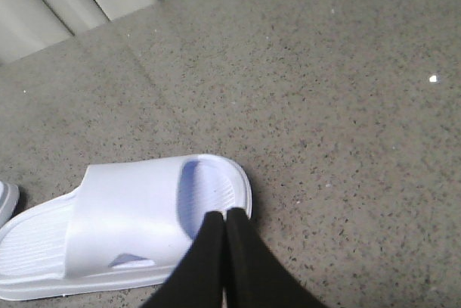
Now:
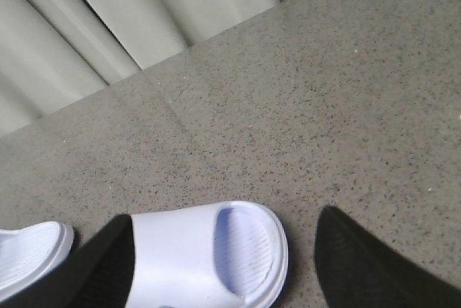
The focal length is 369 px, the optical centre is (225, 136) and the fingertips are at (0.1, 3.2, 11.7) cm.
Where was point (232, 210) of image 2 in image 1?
[198, 163]
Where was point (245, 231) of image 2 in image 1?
[211, 183]
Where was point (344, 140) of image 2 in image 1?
[315, 98]
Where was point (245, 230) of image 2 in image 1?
[210, 183]
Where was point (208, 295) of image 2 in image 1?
[171, 243]
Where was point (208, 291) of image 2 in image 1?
[170, 240]
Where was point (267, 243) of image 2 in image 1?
[231, 195]
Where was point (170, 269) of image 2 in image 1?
[131, 218]
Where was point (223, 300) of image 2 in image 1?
[185, 248]
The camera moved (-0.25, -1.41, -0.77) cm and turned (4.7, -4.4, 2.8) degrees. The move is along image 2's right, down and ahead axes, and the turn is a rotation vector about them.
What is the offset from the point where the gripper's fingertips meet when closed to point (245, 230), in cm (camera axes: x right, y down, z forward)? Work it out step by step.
Same point in image 1: (210, 183)
Lens distortion: small
Corrected for the turn = (210, 183) rotated by (-4.7, 4.4, -2.8) degrees = (241, 214)
Shift in y = 214 - 230 = -16 px
Pixels from centre = 214 - 136 = 78 px
Depth = (focal length * move down - pixels from centre * move ahead) / shift = (369 * (-1.41) - 78 * (-0.77)) / (-16) = (-520.29 - (-60.06)) / (-16) = -460.23 / (-16) = 28.8 cm
Right of the camera = (x - centre x) * depth / focal length = (245 - 225) * 28.8 / 369 = 1.6 cm
Down from the camera = (y - centre y) * depth / focal length = (230 - 136) * 28.8 / 369 = 7.3 cm
Offset = (right, down, depth) - fingertips = (1.6, 7.3, 28.8) - (0.1, 3.2, 11.7) = (1.5, 4.1, 17.1) cm
Between the fingers? no
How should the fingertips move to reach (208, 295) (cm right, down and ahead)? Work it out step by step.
Same point in image 1: (171, 243)
Lens distortion: small
Corrected for the turn = (171, 243) rotated by (-4.7, 4.4, -2.8) degrees = (205, 278)
Shift in y = 278 - 295 = -17 px
Pixels from centre = 278 - 136 = 142 px
Depth = (focal length * move down - pixels from centre * move ahead) / shift = (369 * (-1.41) - 142 * (-0.77)) / (-17) = (-520.29 - (-109.34)) / (-17) = -410.95 / (-17) = 24.2 cm
Right of the camera = (x - centre x) * depth / focal length = (208 - 225) * 24.2 / 369 = -1.1 cm
Down from the camera = (y - centre y) * depth / focal length = (295 - 136) * 24.2 / 369 = 10.4 cm
Offset = (right, down, depth) - fingertips = (-1.1, 10.4, 24.2) - (0.1, 3.2, 11.7) = (-1.2, 7.2, 12.5) cm
Between the fingers? no
